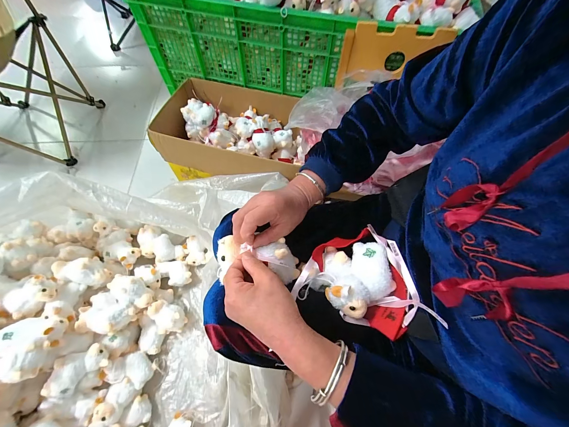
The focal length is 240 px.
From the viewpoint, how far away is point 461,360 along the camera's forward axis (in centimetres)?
24.1

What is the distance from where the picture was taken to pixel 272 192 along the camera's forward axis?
34.4cm

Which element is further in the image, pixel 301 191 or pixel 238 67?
pixel 238 67

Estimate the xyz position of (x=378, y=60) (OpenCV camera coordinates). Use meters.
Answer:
(0.243, -0.397, 0.626)

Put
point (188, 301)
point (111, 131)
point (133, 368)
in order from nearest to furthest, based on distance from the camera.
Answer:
point (133, 368) → point (188, 301) → point (111, 131)

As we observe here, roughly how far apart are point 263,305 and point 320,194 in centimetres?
20.4

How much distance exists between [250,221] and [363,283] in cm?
17.8

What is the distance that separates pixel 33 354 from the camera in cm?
50.0

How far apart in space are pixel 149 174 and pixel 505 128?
46.72 inches

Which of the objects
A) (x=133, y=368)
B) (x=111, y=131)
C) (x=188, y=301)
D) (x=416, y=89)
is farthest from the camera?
(x=111, y=131)

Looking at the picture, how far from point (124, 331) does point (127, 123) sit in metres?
1.01

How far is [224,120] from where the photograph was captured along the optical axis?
84.9 cm

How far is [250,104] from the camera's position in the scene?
898 millimetres

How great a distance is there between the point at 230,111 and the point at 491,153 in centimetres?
90.0

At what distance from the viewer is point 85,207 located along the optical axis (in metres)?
0.77

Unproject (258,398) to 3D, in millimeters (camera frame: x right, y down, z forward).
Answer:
(-54, 386, 503)

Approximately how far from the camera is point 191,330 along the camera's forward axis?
733 millimetres

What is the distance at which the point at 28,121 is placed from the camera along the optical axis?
1147 millimetres

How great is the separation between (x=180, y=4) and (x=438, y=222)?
86.5cm

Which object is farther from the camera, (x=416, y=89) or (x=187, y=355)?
(x=187, y=355)

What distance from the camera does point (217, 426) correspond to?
628 mm

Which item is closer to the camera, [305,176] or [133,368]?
[305,176]

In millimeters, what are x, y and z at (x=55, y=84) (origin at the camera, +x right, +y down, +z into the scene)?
(-1010, -570, 1064)
